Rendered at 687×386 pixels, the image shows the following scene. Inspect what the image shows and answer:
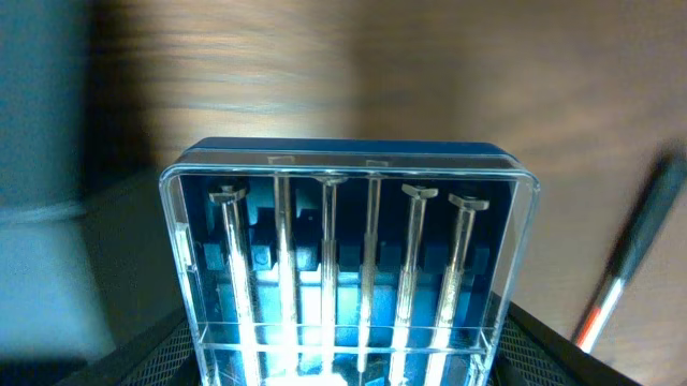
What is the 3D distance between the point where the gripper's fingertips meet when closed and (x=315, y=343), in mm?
16

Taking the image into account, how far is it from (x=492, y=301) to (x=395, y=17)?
0.164 meters

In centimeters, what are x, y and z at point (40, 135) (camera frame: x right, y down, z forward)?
(-12.2, -2.3, 14.0)

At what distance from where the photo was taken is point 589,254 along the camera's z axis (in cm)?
23.3

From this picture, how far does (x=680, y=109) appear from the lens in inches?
7.90

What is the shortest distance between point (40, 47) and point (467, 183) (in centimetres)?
18.0

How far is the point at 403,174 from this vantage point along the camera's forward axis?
0.065 metres

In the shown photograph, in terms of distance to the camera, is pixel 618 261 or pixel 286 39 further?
pixel 618 261

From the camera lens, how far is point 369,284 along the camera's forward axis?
7.5cm

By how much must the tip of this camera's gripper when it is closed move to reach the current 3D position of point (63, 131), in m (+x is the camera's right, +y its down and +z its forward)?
(-0.115, -0.060, 0.049)

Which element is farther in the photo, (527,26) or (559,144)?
(559,144)

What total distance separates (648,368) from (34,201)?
0.401 metres

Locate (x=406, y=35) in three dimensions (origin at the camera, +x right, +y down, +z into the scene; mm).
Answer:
(36, -86, 191)

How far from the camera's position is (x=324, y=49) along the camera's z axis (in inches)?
7.65

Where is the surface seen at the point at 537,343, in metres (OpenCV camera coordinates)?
(0.036, 0.028, 0.063)

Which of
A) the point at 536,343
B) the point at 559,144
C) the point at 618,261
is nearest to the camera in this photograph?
the point at 536,343

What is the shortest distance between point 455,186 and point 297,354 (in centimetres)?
5.2

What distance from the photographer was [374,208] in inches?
2.69

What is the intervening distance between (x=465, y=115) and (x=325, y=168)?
0.164 meters

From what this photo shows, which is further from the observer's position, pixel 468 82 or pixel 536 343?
pixel 468 82

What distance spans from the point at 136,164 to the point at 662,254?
0.349 m

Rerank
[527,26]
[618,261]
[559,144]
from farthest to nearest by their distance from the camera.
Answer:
[618,261] → [559,144] → [527,26]

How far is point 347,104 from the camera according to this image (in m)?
0.204

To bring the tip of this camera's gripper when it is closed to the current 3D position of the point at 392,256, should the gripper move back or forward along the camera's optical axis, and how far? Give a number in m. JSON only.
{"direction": "back", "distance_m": 0.023}

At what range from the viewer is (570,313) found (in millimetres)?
248

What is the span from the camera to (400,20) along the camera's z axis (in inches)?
7.43

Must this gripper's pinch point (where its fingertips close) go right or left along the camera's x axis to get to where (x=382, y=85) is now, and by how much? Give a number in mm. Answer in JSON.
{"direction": "right", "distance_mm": 24}
